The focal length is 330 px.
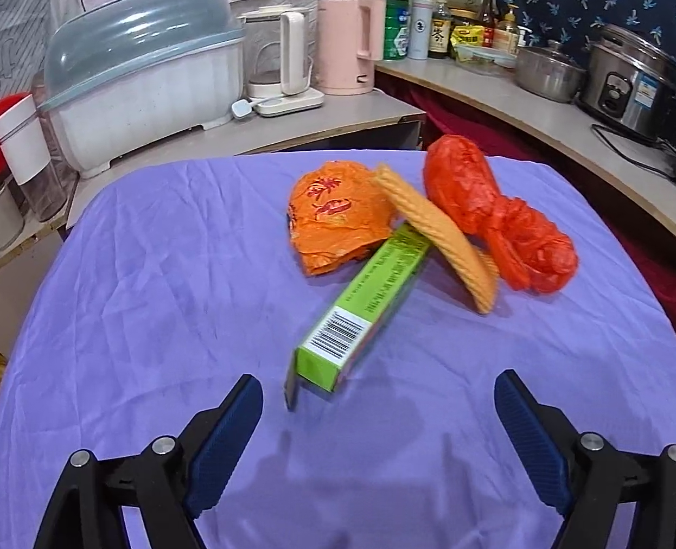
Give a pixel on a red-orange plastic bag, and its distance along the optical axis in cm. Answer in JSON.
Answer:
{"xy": [505, 223], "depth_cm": 22.9}

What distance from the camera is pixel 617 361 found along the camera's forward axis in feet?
0.652

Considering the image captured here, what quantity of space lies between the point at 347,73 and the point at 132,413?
73.5cm

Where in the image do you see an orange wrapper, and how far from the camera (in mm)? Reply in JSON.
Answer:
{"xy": [337, 218], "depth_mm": 276}

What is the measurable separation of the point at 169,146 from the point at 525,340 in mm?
619

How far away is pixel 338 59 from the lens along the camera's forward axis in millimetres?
631

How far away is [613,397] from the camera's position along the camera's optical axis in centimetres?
17.8

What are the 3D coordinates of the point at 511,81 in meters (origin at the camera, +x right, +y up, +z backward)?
(0.451, 0.531, -0.700)

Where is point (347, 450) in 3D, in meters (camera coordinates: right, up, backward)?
(0.003, -0.100, -0.171)

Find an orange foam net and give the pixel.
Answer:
[440, 237]

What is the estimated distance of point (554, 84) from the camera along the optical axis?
0.583m

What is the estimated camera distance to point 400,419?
184 mm

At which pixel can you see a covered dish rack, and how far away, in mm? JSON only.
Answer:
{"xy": [142, 93], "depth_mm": 431}

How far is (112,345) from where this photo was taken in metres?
0.215

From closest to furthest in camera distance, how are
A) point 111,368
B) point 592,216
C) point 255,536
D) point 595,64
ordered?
point 255,536 < point 111,368 < point 592,216 < point 595,64

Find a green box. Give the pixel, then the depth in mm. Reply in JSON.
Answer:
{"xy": [362, 310], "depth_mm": 195}

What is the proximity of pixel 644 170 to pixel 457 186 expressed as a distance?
50.9 cm

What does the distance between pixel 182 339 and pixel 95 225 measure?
0.231 meters

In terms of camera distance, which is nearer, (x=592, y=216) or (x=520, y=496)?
(x=520, y=496)

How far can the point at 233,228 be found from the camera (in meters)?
0.306

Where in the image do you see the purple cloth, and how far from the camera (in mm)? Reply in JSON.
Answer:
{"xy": [158, 310], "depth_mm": 240}

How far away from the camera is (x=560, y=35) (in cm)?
70.8

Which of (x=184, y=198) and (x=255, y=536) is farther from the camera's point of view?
(x=184, y=198)
